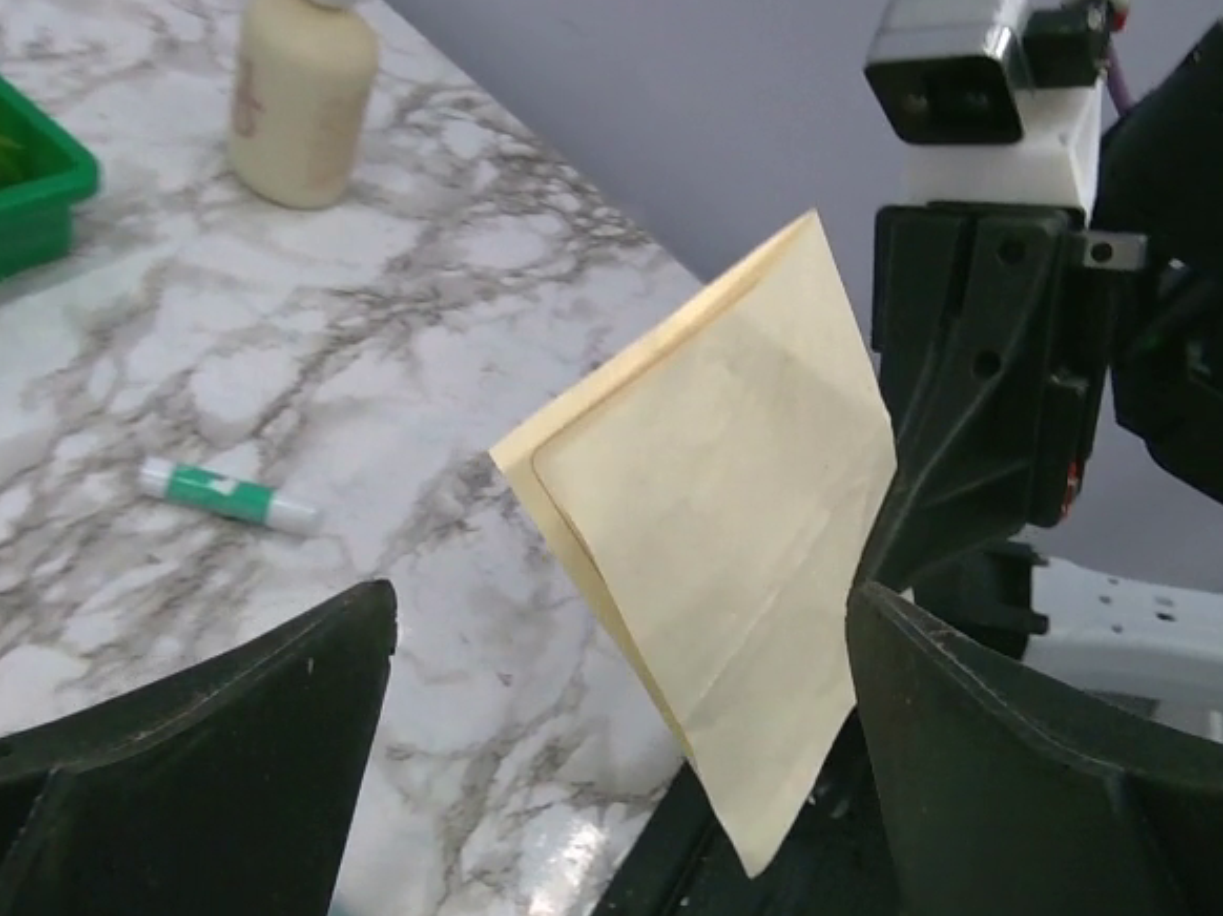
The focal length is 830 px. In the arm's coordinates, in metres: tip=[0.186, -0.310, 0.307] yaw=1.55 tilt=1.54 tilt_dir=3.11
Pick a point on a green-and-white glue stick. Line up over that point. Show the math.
Green-and-white glue stick: pixel (188, 486)
Where the gripper would land: (331, 910)
Offset right in the picture ≈ -0.115 m
Offset up in the picture ≈ 0.175 m
Picture right, in the arm's axes = (cos(yaw), sin(yaw)) = (cos(1.55), sin(1.55)) = (0.021, 1.000)
Picture up, in the arm's axes = (-sin(yaw), cos(yaw)) = (-1.000, 0.021)
Move = offset right × picture right + offset up × picture up = -0.115 × (0.021, 1.000) + 0.175 × (-1.000, 0.021) = (-0.177, -0.111) m
Target = tip + move = (0.186, -0.310) + (-0.177, -0.111) = (0.009, -0.421) m
Length of the move = √((-0.177)² + (-0.111)²) = 0.209 m
Lined up to begin with (within 0.02 m)? 0.209 ≥ 0.02, so no
